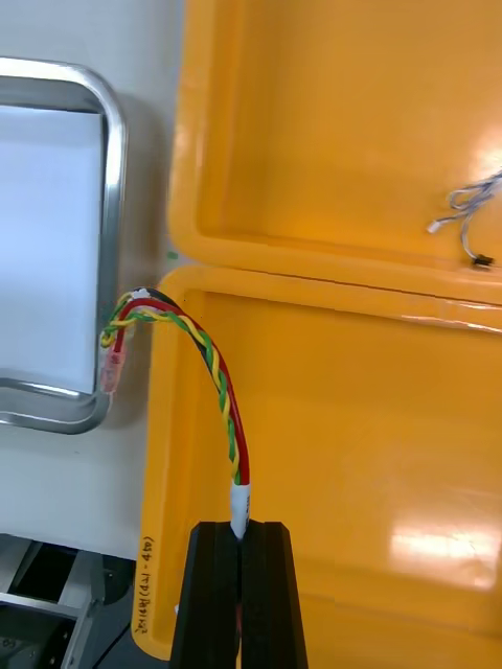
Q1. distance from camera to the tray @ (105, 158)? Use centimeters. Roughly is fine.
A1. 29 cm.

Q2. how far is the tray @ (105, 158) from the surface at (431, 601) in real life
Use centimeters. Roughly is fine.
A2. 45 cm.

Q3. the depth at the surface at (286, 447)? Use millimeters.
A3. 334 mm.

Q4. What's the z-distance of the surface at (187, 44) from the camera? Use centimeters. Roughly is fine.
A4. 22 cm.

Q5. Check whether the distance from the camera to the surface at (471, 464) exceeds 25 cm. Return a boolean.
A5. True

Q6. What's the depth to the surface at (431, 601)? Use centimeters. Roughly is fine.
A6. 35 cm.

